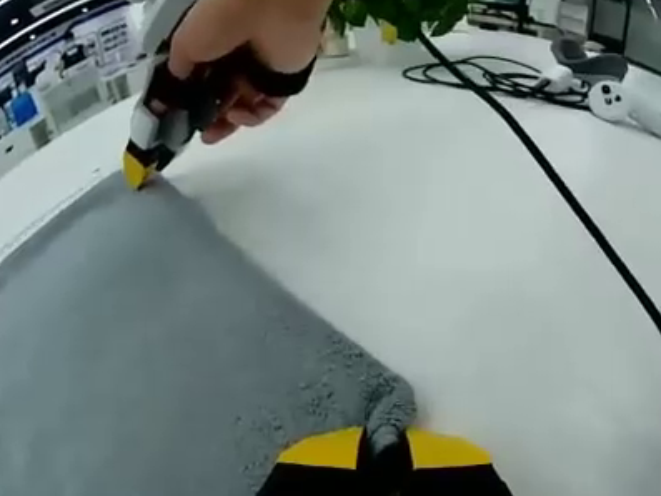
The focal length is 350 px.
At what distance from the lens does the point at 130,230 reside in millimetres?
224

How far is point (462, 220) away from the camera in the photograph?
0.21m

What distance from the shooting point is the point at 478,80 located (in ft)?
1.56

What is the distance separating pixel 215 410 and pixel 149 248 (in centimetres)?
12.4

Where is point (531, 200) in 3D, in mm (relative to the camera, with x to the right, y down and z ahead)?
(141, -36, 221)

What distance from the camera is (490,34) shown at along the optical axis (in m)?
1.10

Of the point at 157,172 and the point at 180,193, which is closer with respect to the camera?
the point at 180,193

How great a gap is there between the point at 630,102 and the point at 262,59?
1.525ft

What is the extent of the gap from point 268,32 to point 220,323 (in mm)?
142

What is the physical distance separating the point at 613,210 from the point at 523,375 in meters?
0.17

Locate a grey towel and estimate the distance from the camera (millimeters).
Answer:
[127,398], 133 millimeters

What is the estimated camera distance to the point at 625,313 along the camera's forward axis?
0.446ft

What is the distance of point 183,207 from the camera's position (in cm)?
24.7

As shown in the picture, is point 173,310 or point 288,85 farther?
point 288,85

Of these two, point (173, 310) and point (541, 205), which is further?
point (541, 205)

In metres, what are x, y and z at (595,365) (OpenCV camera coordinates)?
(0.118, 0.053, 0.120)

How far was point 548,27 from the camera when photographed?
2396mm

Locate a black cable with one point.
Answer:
[601,240]

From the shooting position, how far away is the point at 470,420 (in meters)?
0.12

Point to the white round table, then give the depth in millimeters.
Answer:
(460, 232), 203 millimeters
